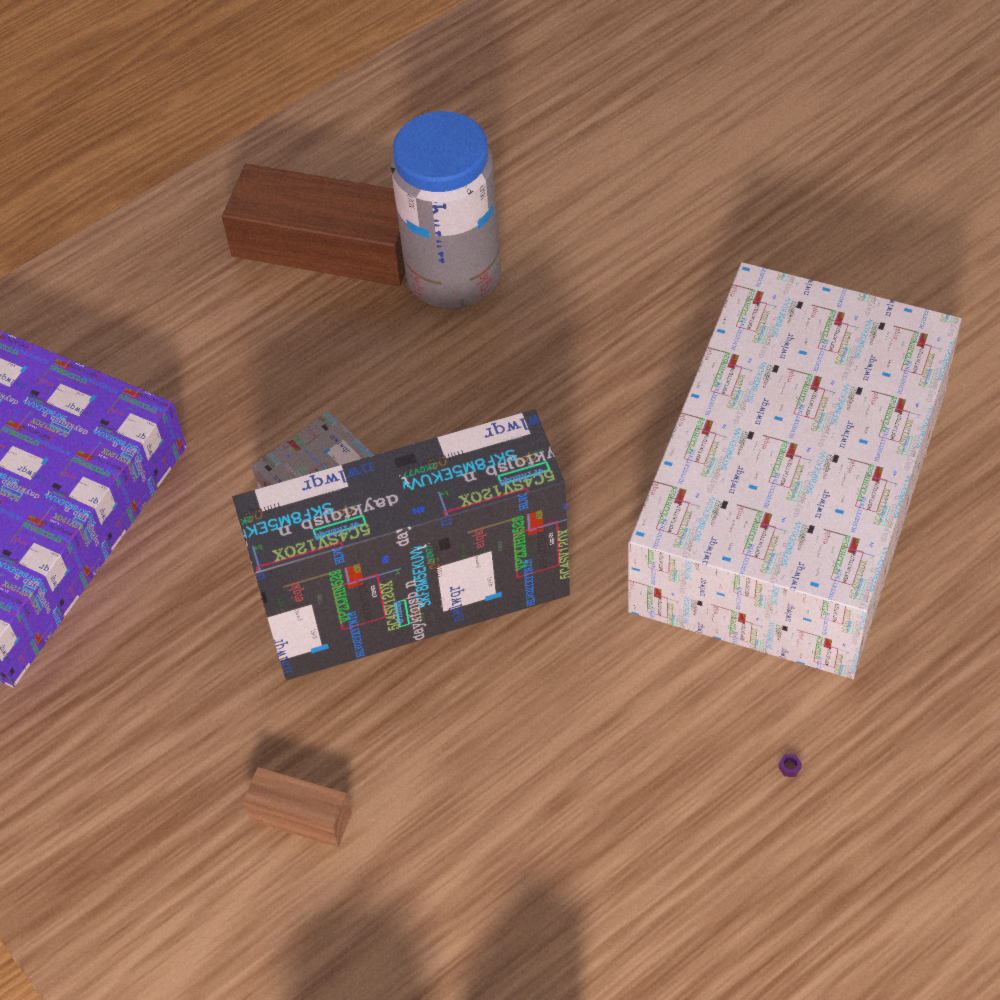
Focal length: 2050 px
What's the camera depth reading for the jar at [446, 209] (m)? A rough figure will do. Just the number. 1.5
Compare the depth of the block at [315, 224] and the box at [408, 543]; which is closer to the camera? box
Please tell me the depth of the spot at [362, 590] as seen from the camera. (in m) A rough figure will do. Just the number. 1.3
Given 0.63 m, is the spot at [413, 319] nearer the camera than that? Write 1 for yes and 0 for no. 0
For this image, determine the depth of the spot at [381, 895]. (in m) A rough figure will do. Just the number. 1.3
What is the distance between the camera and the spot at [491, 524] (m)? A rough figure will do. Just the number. 1.3
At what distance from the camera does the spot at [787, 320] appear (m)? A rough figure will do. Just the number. 1.4
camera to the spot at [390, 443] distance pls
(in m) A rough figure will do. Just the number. 1.5
